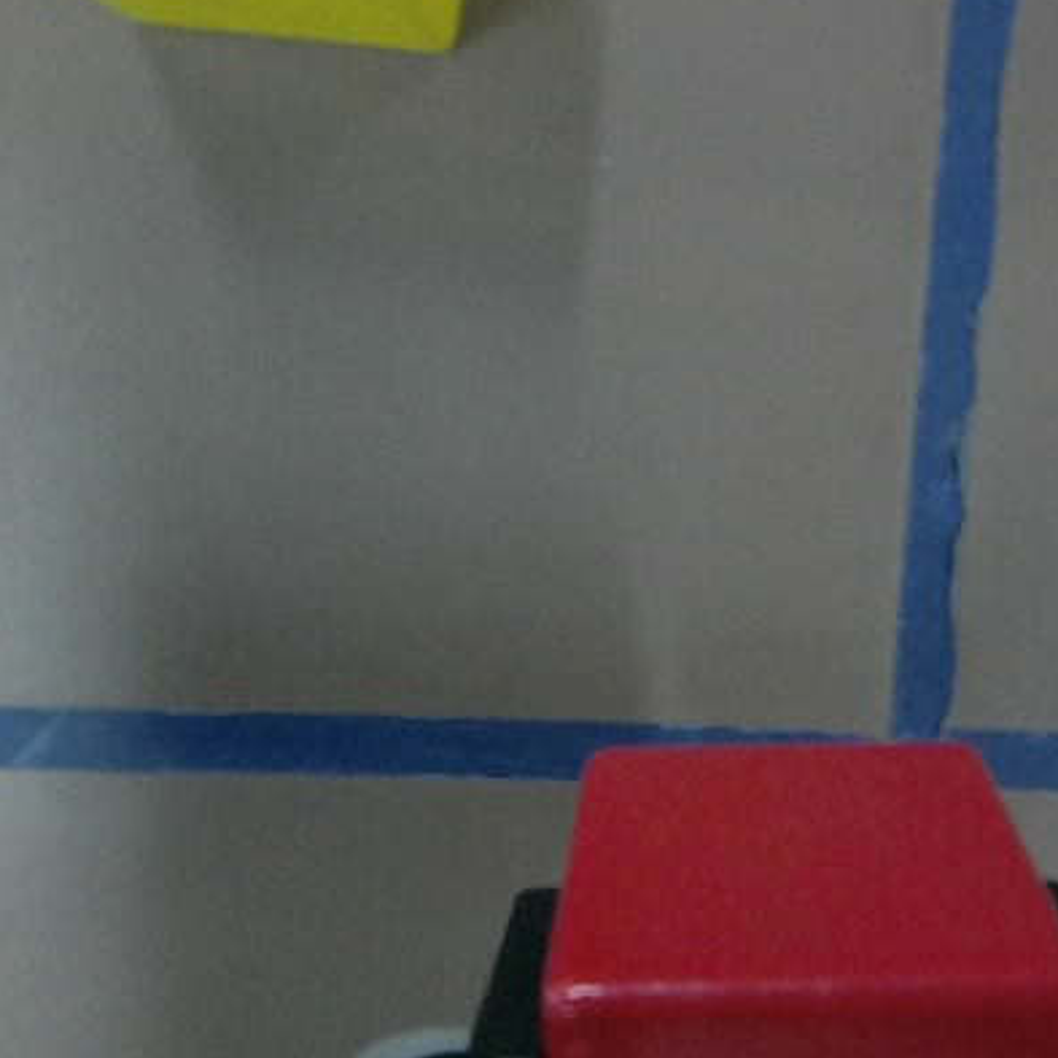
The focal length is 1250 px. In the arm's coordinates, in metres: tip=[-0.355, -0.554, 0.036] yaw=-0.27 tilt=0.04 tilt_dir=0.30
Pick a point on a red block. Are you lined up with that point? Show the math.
Red block: pixel (808, 951)
Going straight down, the gripper lands at: (757, 835)
Error right in the image ≈ -0.001 m
Error up in the image ≈ 0.020 m (measured in the arm's xy plane; from this camera angle, the point appears below the landing spot)
Image right, in the arm's axes = (cos(yaw), sin(yaw)) = (cos(-0.27), sin(-0.27)) = (0.964, -0.267)
Image up, in the arm's axes = (-sin(yaw), cos(yaw)) = (0.267, 0.964)
Move = error right · image right + error up · image up = -0.001 · (0.964, -0.267) + 0.020 · (0.267, 0.964) = (0.004, 0.020) m
New position = tip + move = (-0.355, -0.554) + (0.004, 0.020) = (-0.351, -0.534) m
Distance to move = √(0.004² + 0.020²) = 0.02040 m
Lined up (within 0.02 m)? 0.02040 ≥ 0.02, so no
